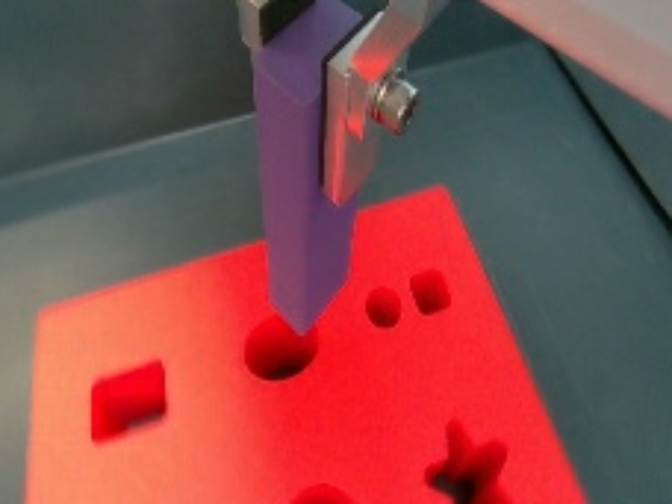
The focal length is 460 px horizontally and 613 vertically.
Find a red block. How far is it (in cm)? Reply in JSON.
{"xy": [184, 434], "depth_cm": 20.8}
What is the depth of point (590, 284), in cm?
28.7
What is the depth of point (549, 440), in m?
0.20
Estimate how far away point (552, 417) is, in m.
0.25
